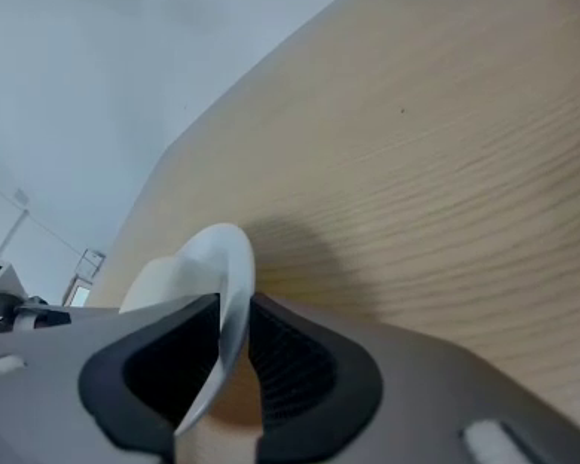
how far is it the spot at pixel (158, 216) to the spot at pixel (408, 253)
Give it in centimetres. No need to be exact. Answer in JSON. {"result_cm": 42}
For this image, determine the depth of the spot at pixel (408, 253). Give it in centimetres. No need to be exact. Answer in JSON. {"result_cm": 11}
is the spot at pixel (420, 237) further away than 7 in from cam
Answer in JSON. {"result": false}
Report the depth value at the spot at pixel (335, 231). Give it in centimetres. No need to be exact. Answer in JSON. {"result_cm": 14}
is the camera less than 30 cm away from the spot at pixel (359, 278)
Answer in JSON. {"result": true}
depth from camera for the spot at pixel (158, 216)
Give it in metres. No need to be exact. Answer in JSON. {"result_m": 0.39}
